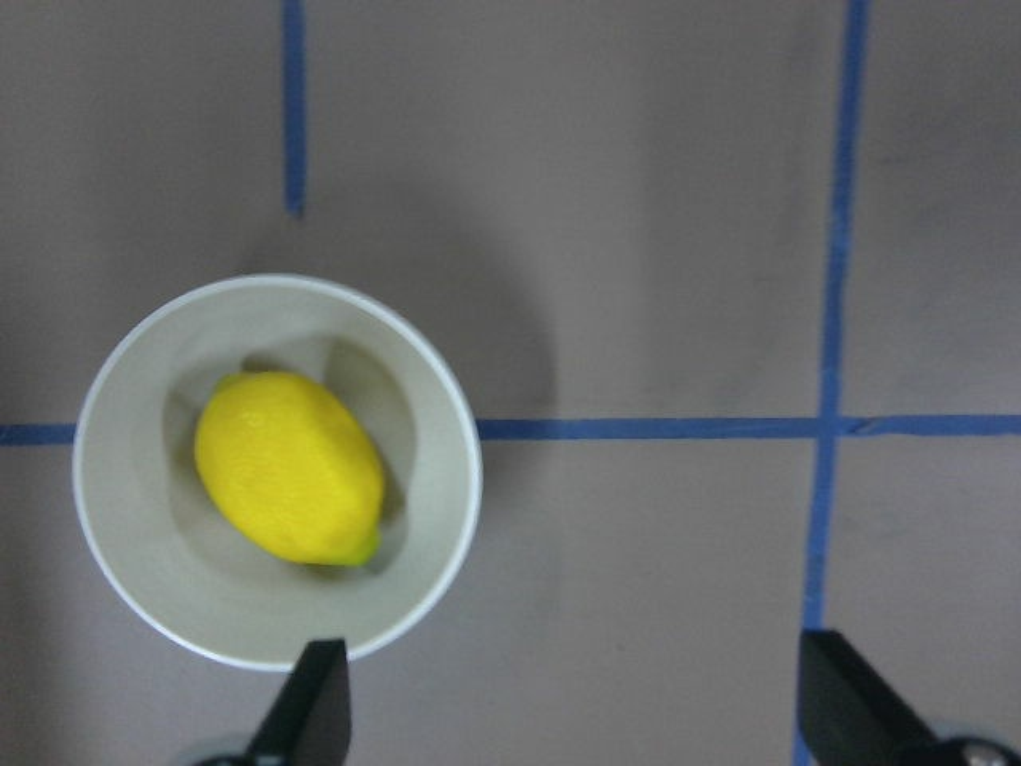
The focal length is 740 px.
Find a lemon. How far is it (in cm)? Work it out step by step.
Location: (289, 466)
Endpoints: (195, 461), (381, 472)
Span in pixels = √((381 - 195)² + (472 - 461)²) = 186 px
Real span ≈ 7.3 cm
Depth = focal length · real span / span in pixels = 740 · 7.3 / 186 = 29.0 cm
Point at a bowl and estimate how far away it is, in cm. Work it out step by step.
Location: (246, 607)
Endpoints: (78, 507), (476, 435)
Span in pixels = √((476 - 78)² + (507 - 435)²) = 404 px
Real span ≈ 15.3 cm
Depth = focal length · real span / span in pixels = 740 · 15.3 / 404 = 28.0 cm
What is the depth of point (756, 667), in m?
0.364
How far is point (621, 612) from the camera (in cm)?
35.9
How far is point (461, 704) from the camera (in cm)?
36.6
